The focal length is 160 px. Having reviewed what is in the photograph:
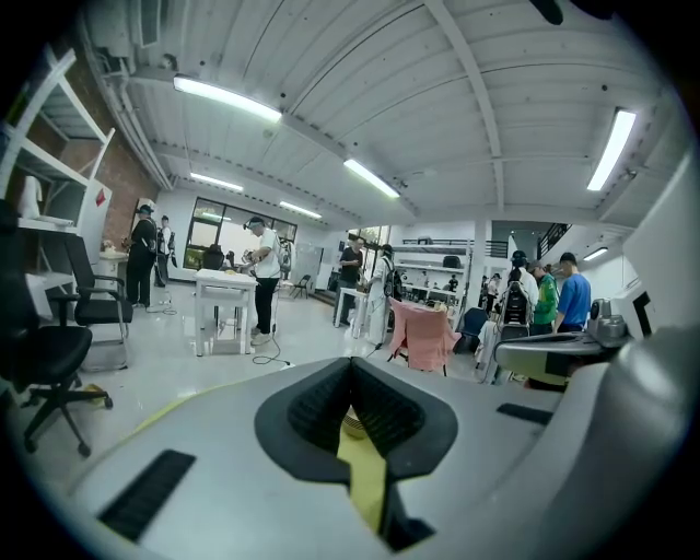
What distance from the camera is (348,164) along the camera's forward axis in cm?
216.4

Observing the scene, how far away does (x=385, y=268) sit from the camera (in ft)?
8.483

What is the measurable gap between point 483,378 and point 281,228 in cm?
580.9

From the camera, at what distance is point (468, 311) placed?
9.034ft

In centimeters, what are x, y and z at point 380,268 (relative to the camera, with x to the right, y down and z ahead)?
(50.8, -10.8, 261.8)

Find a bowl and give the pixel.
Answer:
(353, 421)

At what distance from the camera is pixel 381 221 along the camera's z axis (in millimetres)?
5002

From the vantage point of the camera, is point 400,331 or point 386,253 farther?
point 386,253

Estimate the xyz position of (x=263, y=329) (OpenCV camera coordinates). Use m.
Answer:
(-1.174, 0.755, 2.086)

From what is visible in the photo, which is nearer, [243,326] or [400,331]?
[400,331]

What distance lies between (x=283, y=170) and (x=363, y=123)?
83.28 inches

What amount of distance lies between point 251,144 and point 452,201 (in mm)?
4234

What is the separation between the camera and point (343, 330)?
2.999 meters

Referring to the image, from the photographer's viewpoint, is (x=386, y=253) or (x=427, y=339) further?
(x=386, y=253)

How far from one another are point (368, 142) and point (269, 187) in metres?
2.565

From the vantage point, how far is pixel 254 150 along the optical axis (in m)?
2.406

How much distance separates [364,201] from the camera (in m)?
4.179

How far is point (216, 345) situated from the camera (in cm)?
154.3
